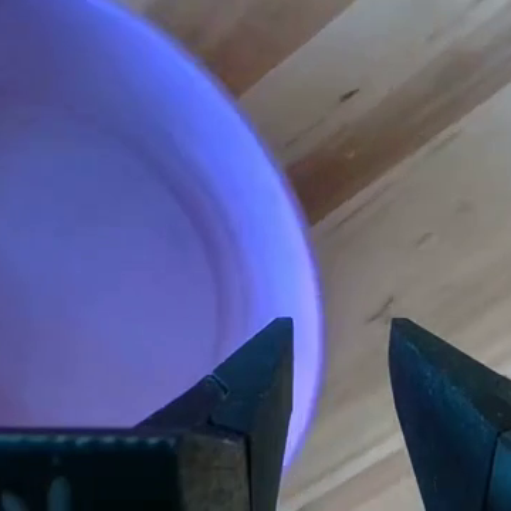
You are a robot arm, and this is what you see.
> Camera-to-purple plate near column 46, row 213 range, in m? Format: JSON
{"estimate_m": 0.139}
> Does the purple plate near column 46, row 213 appear on the left or right relative to the tool tip? Format: JSON
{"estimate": "left"}
> In the robot's wrist image, does the tool tip move up or down to aim at the purple plate near column 46, row 213? Format: JSON
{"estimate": "up"}
